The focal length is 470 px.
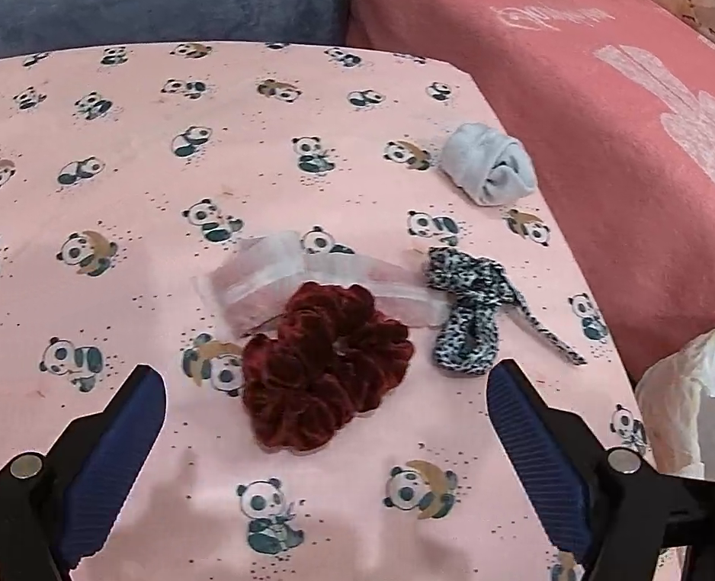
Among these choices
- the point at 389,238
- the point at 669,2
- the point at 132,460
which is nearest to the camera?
the point at 132,460

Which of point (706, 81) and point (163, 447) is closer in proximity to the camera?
point (163, 447)

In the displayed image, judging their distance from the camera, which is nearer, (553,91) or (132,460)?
(132,460)

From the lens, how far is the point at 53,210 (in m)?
0.241

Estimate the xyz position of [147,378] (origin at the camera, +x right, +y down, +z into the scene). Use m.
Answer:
(-0.050, 0.022, 0.105)

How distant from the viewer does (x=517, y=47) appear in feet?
1.394

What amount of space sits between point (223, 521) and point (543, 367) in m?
0.189

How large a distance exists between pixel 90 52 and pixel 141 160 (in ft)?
0.566

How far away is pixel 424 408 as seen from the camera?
23.0 cm

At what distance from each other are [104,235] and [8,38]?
0.358m

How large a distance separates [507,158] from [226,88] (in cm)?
21.7

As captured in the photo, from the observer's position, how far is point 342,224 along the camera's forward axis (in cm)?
28.3

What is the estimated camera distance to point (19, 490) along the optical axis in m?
0.061

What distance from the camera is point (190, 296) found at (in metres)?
0.234

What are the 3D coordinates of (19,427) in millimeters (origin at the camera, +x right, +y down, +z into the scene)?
(-159, 71, 176)

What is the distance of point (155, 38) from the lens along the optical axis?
484 mm

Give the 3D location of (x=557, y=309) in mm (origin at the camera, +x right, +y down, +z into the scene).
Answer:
(127, 15, 280)

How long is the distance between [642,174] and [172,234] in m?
0.405

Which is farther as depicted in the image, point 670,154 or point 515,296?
point 670,154

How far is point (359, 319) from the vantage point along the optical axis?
0.718 ft

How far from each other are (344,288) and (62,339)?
0.484 ft

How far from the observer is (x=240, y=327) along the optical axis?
0.745 ft

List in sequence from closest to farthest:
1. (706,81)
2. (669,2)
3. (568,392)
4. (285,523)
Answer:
(285,523) < (568,392) < (706,81) < (669,2)
